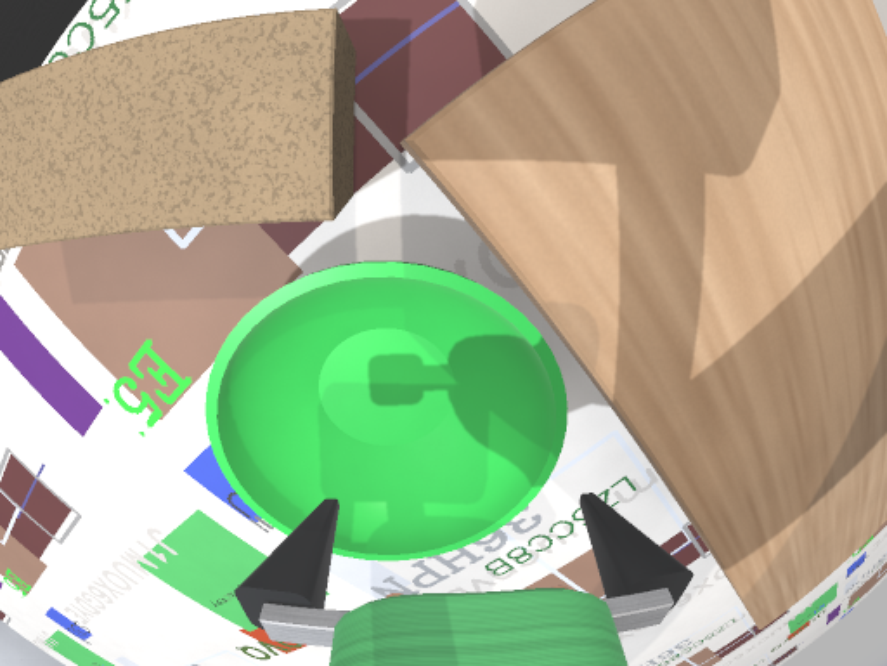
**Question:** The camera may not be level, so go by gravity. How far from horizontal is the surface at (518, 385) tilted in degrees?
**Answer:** 49°.

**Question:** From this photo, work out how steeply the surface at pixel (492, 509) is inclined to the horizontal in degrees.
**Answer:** 71°.

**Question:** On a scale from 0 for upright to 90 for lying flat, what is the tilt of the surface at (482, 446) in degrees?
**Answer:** 48°.

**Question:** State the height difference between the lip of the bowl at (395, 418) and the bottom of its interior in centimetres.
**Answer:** 4 cm.

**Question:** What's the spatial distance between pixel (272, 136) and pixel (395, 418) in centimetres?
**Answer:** 13 cm.

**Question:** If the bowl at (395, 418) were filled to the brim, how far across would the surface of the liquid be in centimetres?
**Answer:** 12 cm.

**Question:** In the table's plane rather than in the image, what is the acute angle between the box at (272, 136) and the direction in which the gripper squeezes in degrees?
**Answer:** 1°.

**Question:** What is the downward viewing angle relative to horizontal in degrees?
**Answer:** 65°.

